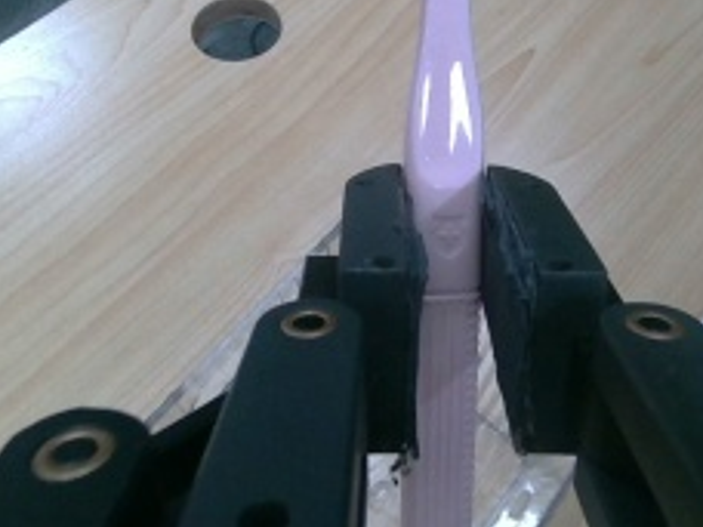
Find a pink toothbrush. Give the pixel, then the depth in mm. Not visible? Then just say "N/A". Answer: (439, 97), 100 millimeters
